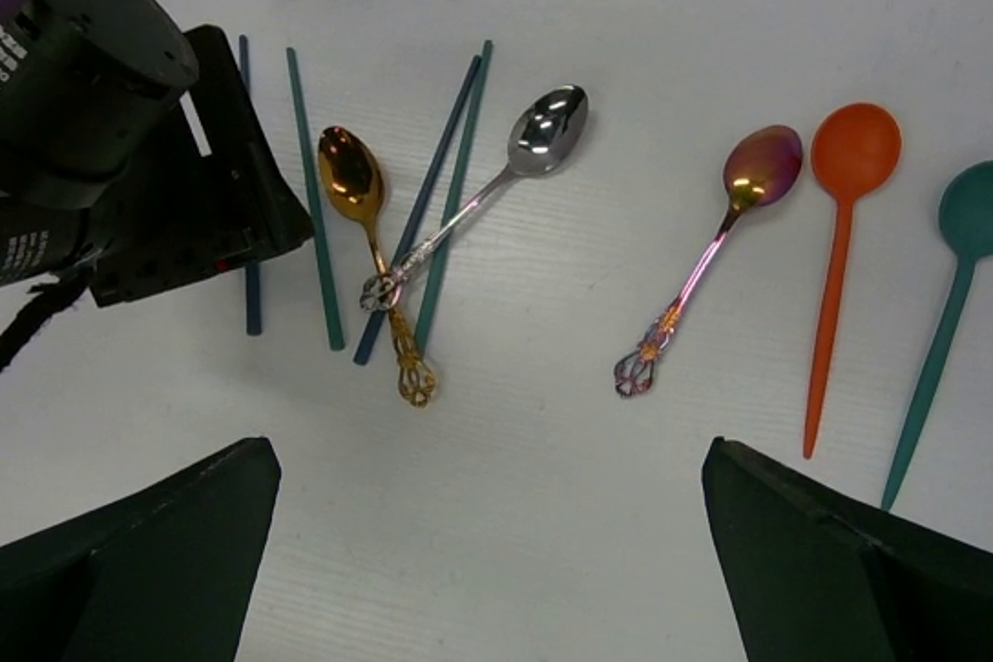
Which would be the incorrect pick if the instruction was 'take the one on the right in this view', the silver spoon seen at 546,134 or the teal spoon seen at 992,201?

the silver spoon

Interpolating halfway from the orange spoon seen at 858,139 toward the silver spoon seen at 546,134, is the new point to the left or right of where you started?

left

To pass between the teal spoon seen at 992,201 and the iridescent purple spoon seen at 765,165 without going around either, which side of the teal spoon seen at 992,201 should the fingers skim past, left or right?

left

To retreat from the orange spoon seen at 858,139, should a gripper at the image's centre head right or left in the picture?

left

